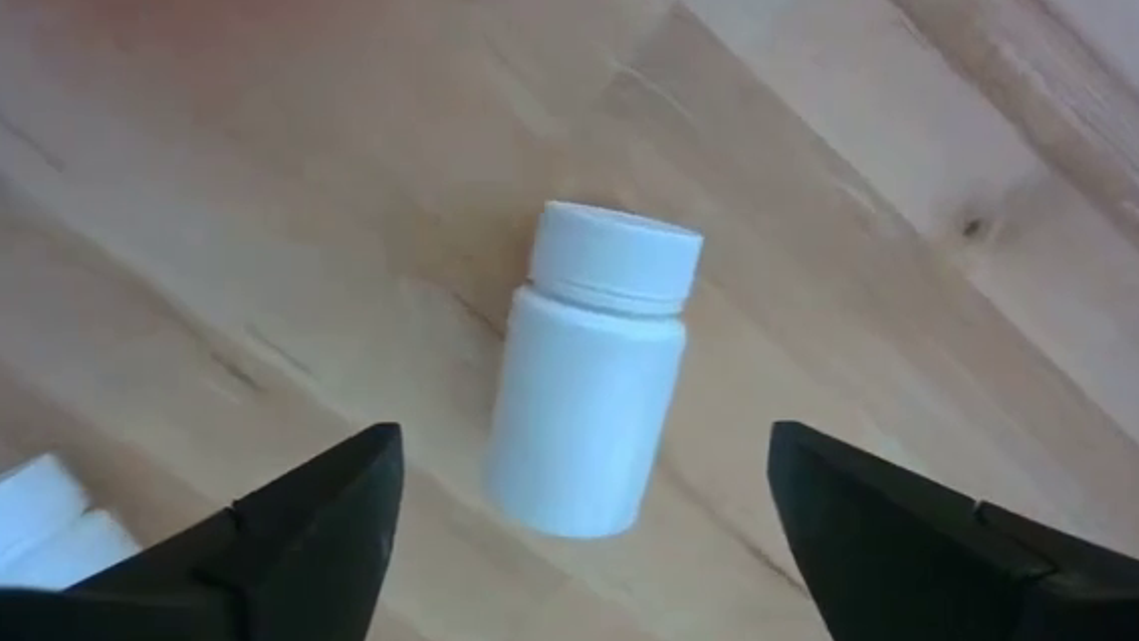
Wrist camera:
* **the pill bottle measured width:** 38 mm
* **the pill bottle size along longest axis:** 71 mm
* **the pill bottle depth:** 136 mm
